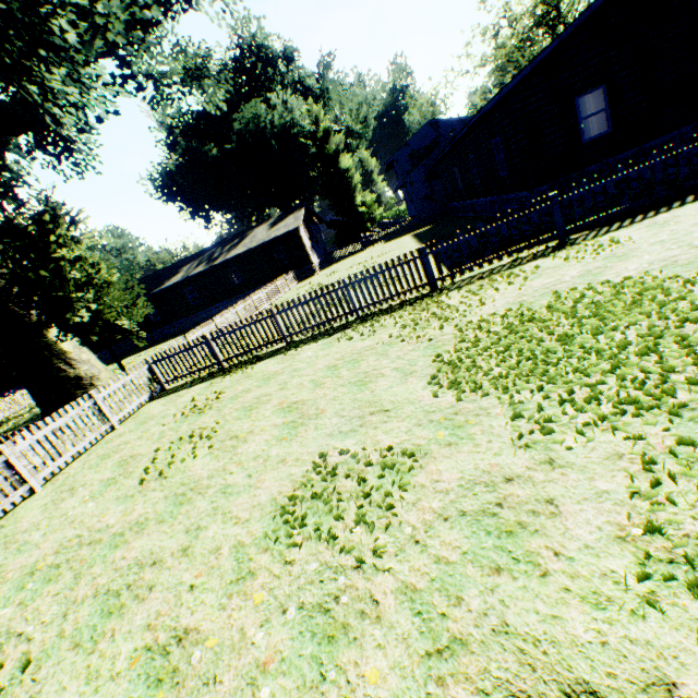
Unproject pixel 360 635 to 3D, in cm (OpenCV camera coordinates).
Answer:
(8, 200, 244)

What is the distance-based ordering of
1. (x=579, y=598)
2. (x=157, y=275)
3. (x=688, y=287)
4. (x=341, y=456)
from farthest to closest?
(x=157, y=275) > (x=688, y=287) > (x=341, y=456) > (x=579, y=598)

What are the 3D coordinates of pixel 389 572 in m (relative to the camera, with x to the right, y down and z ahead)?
(0.33, 1.78, 2.78)

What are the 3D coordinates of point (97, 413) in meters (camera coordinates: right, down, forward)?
(-7.14, 1.84, 9.91)

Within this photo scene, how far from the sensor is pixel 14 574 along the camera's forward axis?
505cm

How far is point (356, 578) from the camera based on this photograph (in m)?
2.84

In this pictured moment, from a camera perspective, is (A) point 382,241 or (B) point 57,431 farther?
(A) point 382,241

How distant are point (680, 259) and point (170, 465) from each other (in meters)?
9.44

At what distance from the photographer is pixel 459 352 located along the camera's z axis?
584cm

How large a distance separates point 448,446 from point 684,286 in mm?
4174

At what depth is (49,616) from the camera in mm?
3910

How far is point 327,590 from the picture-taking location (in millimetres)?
2848

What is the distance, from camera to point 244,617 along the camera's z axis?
9.59ft

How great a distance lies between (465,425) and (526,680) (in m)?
2.37

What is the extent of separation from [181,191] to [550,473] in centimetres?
4881

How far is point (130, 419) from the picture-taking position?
35.1ft

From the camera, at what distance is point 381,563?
2.88 meters

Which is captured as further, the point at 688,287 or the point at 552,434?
the point at 688,287

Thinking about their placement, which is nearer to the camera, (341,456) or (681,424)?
(681,424)

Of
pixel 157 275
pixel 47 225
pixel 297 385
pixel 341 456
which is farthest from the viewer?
pixel 157 275

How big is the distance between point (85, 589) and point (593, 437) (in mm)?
5740

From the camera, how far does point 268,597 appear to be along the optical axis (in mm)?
3012

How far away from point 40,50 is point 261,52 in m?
42.8
